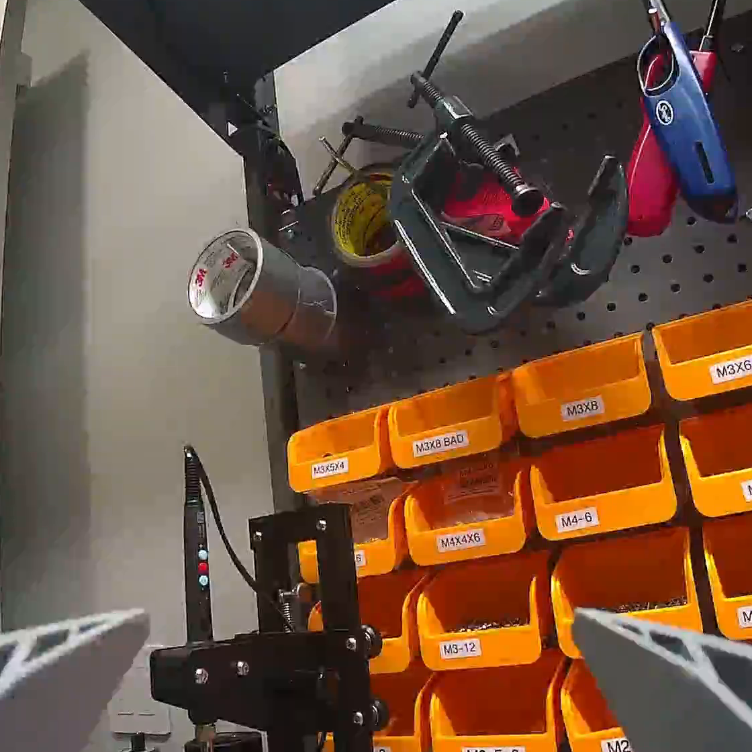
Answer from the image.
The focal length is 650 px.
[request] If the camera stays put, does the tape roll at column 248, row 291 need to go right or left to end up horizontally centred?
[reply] Right.
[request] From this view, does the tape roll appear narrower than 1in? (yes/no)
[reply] No.
